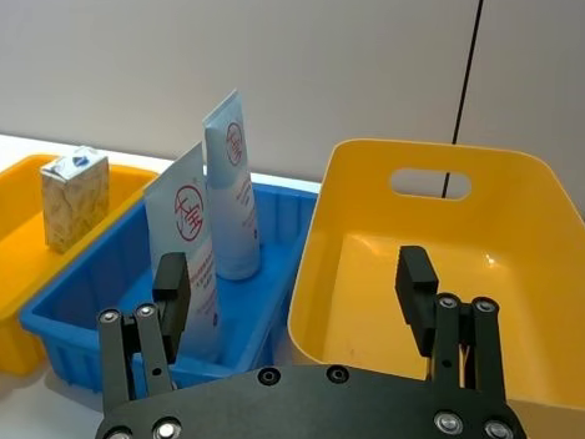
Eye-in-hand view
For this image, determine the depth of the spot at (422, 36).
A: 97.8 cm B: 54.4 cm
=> B: 54.4 cm
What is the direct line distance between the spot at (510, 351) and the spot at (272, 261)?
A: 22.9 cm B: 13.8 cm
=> A: 22.9 cm
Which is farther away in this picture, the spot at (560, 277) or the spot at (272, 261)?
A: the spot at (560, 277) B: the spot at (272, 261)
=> B: the spot at (272, 261)
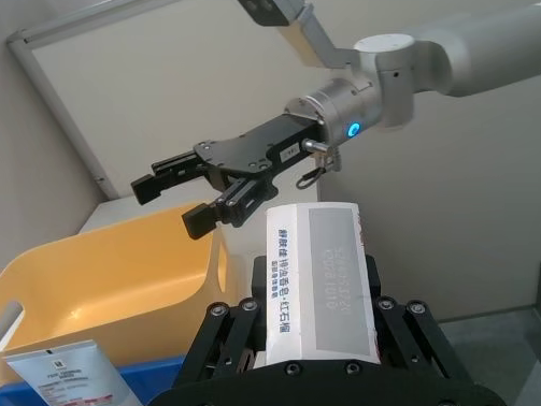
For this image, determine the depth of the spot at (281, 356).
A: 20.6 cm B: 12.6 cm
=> B: 12.6 cm
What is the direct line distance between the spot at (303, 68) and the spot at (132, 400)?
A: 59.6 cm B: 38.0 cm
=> A: 59.6 cm
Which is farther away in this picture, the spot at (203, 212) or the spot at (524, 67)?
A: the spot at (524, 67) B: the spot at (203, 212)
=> A: the spot at (524, 67)
